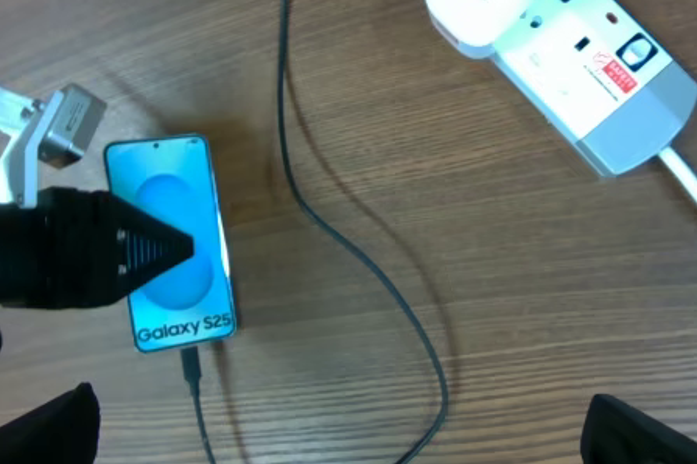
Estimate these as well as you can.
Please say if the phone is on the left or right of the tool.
left
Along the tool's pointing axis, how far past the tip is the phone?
0.256m more.
